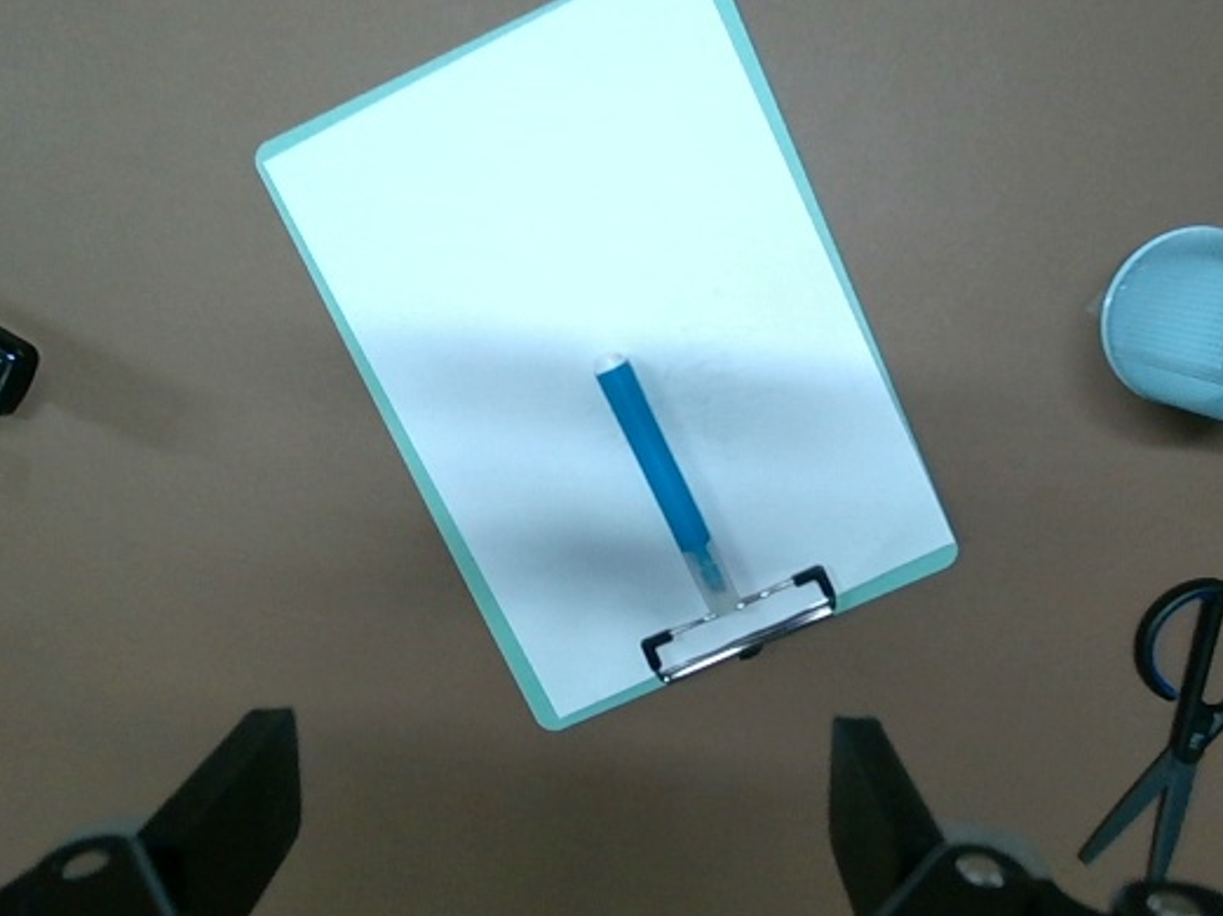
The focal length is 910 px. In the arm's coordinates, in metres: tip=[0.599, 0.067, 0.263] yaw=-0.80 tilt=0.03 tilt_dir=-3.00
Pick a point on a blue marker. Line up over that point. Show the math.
Blue marker: at (618, 381)
Going straight down, the gripper lands at: (613, 456)
Gap right in the picture: about 0.004 m
Gap up in the picture: about 0.037 m
Picture right, in the arm's axes = (cos(yaw), sin(yaw)) = (cos(-0.80), sin(-0.80)) = (0.697, -0.717)
Picture up, in the arm's axes = (-sin(yaw), cos(yaw)) = (0.717, 0.697)
Move = gap right * picture right + gap up * picture up = 0.004 * (0.697, -0.717) + 0.037 * (0.717, 0.697) = (0.029, 0.023) m
Goal = tip + move = (0.599, 0.067) + (0.029, 0.023) = (0.628, 0.090) m
Length of the move = sqrt(0.029^2 + 0.023^2) = 0.037 m
Lined up before the move (within 0.02 m)? 0.037 >= 0.02, so no
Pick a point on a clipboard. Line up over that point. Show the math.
Clipboard: at (576, 191)
Going straight down, the gripper lands at: (613, 456)
Gap right in the picture: about -0.014 m
Gap up in the picture: about 0.122 m
Picture right, in the arm's axes = (cos(yaw), sin(yaw)) = (cos(-0.80), sin(-0.80)) = (0.697, -0.717)
Picture up, in the arm's axes = (-sin(yaw), cos(yaw)) = (0.717, 0.697)
Move = gap right * picture right + gap up * picture up = -0.014 * (0.697, -0.717) + 0.122 * (0.717, 0.697) = (0.078, 0.095) m
Goal = tip + move = (0.599, 0.067) + (0.078, 0.095) = (0.677, 0.162) m
Length of the move = sqrt(0.078^2 + 0.095^2) = 0.123 m
Lined up before the move (within 0.02 m)? 0.123 >= 0.02, so no
